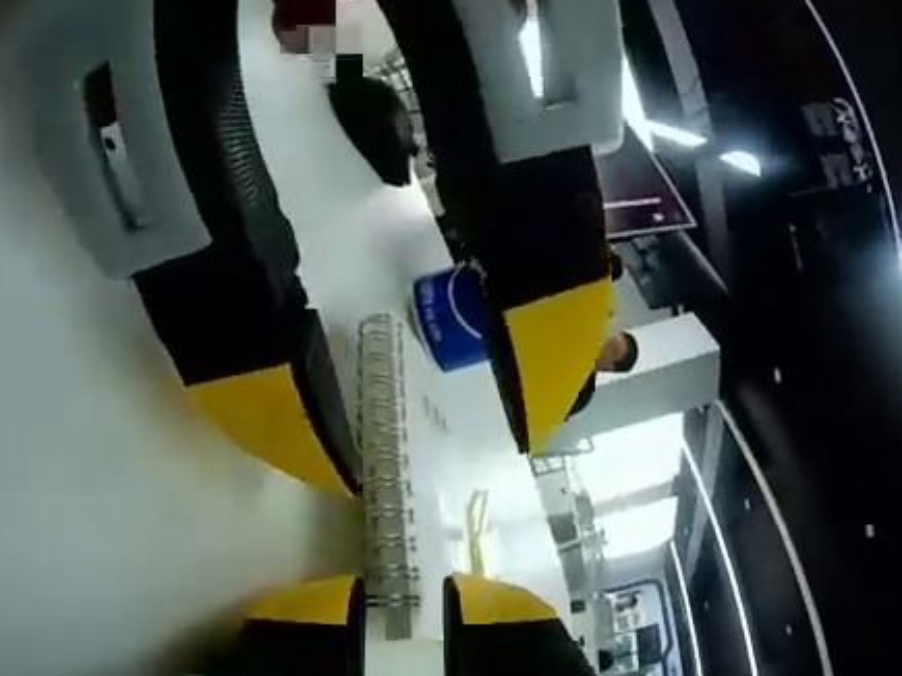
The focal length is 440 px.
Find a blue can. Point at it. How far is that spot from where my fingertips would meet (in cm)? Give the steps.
Where the fingertips would meet: at (439, 553), depth: about 12.8 cm
Blue can: at (448, 297), depth: about 24.1 cm
Ahead = object depth - fingertip depth = 24.1 - 12.8 = 11.3 cm
Right of the fingertips: about 1.4 cm
Down from the fingertips: about -9.8 cm
Distance = sqrt(ahead^2 + right^2 + down^2) = sqrt(11.3^2 + 1.4^2 + (-9.8)^2) = 15.0 cm
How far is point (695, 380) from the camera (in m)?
3.580
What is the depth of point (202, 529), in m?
0.082
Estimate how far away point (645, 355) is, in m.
3.707
